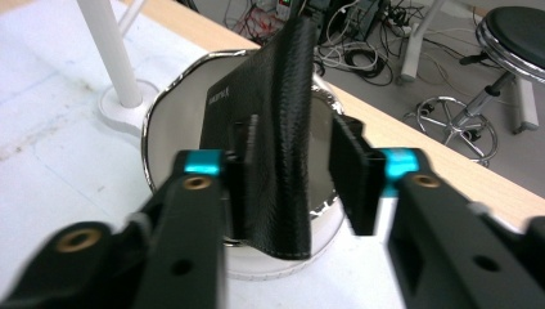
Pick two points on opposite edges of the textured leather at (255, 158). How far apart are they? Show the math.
Real span ≈ 8.8 cm
Endpoints: (254, 245), (258, 50)
Span in the image = √((258 − 254)² + (245 − 50)²) = 195 px
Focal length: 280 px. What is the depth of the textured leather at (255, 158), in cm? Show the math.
Depth = focal length × real span ÷ span in the image = 280 × 8.8 ÷ 195 = 12.6 cm
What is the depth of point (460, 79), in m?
1.483
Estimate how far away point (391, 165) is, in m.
0.084
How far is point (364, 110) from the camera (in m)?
0.346
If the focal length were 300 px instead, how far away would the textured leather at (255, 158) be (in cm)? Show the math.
Depth = focal length × real span ÷ span in the image = 300 × 8.8 ÷ 195 = 13.5 cm
